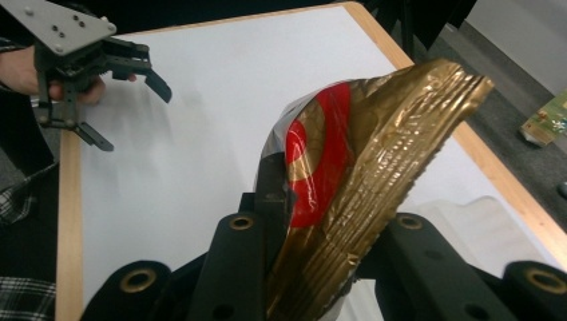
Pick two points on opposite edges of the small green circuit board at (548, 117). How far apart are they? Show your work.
Actual size ≈ 12.0 cm
Edges: (540, 107), (560, 132)
Size in pixels = √((560 − 540)² + (132 − 107)²) = 32 px
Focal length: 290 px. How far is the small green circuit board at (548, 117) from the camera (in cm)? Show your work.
Depth = focal length × actual size / size in pixels = 290 × 12.0 / 32 = 108.8 cm
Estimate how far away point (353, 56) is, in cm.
50.9
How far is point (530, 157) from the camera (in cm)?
118.5
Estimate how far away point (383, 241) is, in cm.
7.5
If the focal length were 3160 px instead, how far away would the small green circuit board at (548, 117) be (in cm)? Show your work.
Depth = focal length × actual size / size in pixels = 3160 × 12.0 / 32 = 1185.0 cm
